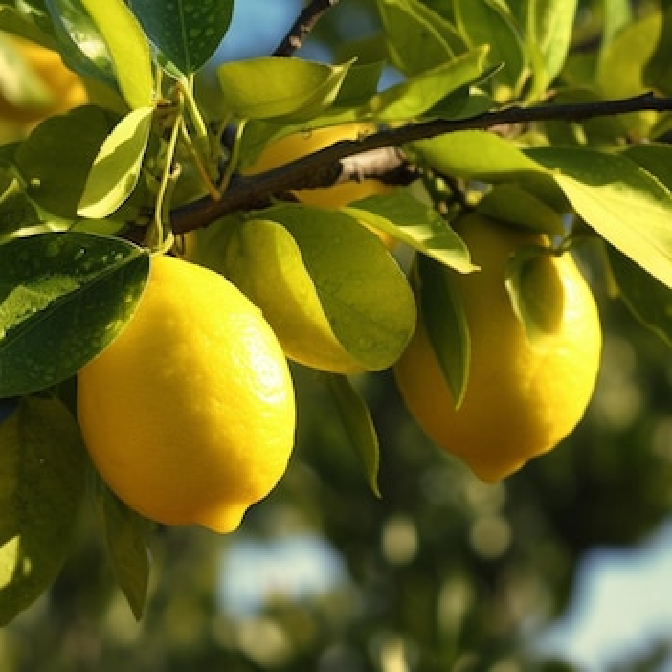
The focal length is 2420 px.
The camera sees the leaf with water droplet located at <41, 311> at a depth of 0.708 meters.
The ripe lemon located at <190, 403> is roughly 0.064 meters across.
